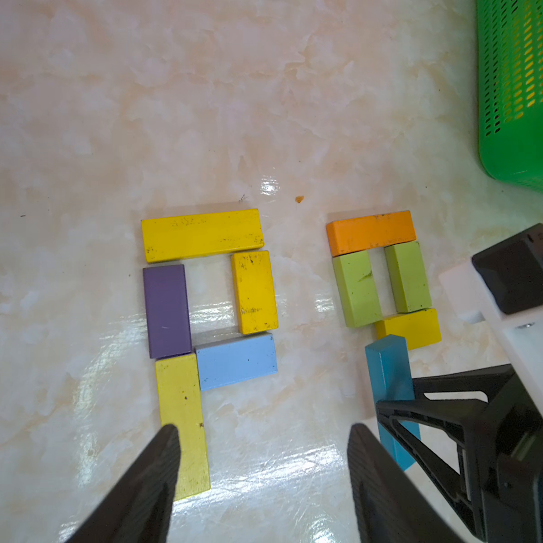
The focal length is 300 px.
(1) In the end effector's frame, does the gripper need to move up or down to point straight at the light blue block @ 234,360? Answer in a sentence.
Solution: In gripper coordinates, the vertical direction toward the light blue block @ 234,360 is down.
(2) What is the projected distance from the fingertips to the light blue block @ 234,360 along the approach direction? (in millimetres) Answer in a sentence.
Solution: In the gripper's forward direction, the gap from the tips to the light blue block @ 234,360 measures 110 millimetres.
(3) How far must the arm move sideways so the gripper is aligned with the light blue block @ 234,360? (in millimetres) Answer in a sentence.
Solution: For the fingers to line up with the light blue block @ 234,360, the hand should shift 25 millimetres left.
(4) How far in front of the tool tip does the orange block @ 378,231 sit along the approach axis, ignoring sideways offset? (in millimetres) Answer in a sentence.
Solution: Along the gripper's pointing direction, the orange block @ 378,231 lies ahead of the fingertips by 202 millimetres.
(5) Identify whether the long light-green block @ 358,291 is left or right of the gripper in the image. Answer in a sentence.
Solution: The long light-green block @ 358,291 lies to the gripper's right.
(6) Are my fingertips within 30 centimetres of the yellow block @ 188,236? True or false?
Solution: true
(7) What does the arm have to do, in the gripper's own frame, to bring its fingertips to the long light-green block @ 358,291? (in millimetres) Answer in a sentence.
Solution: Using the gripper's own axes, the move from the fingertips to the long light-green block @ 358,291 is 79 millimetres right, 50 millimetres down and 166 millimetres forward.
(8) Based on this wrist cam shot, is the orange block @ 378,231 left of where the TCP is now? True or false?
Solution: false
